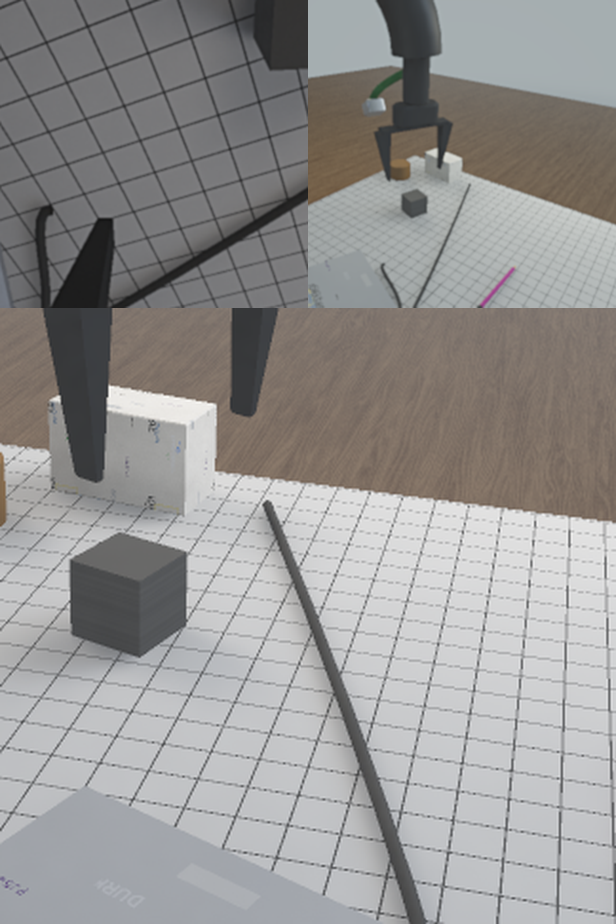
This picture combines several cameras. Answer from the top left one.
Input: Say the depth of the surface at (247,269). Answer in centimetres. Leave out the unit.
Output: 27
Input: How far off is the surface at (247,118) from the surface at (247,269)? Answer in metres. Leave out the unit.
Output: 0.10
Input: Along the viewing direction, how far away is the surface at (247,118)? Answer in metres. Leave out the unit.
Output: 0.22
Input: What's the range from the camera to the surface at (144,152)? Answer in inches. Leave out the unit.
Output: 9
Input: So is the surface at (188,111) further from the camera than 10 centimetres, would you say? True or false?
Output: true
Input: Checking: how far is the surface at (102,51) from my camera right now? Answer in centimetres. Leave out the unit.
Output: 20
